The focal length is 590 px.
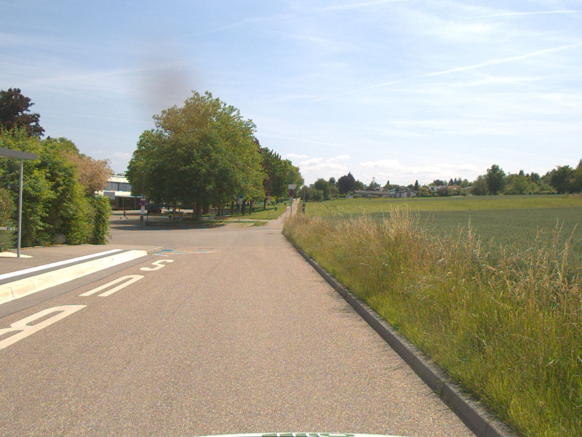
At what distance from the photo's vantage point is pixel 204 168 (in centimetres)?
6487

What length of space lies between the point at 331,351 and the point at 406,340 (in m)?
0.88

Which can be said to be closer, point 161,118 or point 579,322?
point 579,322

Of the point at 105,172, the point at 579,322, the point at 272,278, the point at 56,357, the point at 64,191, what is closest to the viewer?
the point at 579,322

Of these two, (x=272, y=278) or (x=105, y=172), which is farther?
(x=105, y=172)

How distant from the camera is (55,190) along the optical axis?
20957mm

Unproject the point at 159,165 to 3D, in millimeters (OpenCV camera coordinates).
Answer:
(-15084, -5801, 67101)

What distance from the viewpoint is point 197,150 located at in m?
67.1

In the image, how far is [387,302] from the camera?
8.50 metres

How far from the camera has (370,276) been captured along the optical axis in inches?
392

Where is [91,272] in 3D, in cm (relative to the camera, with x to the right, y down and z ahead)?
(-503, 129, 1469)

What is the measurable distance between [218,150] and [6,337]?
6279 centimetres

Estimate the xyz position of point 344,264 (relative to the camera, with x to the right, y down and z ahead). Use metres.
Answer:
(1.22, 1.00, 13.37)

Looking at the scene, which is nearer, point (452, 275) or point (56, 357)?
point (56, 357)

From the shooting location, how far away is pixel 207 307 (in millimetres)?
9679

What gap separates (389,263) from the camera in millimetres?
9578

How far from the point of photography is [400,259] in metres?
10.0

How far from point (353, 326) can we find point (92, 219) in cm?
2059

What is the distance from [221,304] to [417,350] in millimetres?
4403

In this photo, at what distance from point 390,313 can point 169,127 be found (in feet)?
245

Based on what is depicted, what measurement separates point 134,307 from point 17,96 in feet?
190

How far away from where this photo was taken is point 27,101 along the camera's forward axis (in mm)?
60143

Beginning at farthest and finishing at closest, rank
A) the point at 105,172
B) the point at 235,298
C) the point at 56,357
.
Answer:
the point at 105,172 → the point at 235,298 → the point at 56,357
